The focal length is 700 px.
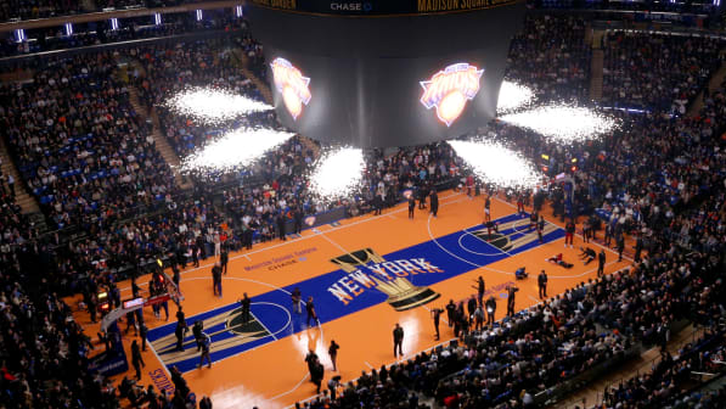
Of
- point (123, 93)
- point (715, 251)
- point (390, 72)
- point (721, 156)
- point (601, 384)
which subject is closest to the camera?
point (390, 72)

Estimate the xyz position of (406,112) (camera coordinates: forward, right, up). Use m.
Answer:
(17.06, 1.06, 2.23)

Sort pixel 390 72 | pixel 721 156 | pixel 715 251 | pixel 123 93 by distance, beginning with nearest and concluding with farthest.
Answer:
pixel 390 72, pixel 715 251, pixel 721 156, pixel 123 93

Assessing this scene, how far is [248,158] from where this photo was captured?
32.0 m

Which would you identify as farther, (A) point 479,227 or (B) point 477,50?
(A) point 479,227

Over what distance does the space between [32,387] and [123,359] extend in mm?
3250

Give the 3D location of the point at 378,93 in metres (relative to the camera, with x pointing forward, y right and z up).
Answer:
(16.51, 0.37, 2.61)

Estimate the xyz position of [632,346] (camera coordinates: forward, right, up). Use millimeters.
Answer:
(19923, 7644, -4012)

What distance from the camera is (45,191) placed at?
28.5 metres

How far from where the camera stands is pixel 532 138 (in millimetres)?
34019

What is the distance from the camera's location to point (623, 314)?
20.4 m

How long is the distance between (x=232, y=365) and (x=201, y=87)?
64.1ft

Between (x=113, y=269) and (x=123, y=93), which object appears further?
(x=123, y=93)

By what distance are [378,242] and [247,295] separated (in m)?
6.21

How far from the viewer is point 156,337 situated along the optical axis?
22687 millimetres

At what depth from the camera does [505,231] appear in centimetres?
2908

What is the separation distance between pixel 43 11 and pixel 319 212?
58.1 feet

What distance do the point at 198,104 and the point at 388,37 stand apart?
2250cm

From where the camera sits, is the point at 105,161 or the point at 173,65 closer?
the point at 105,161

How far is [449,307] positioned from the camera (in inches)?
867

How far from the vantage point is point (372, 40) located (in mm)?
15212

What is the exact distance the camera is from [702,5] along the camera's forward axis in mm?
38096

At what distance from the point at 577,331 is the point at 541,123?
17.2 m
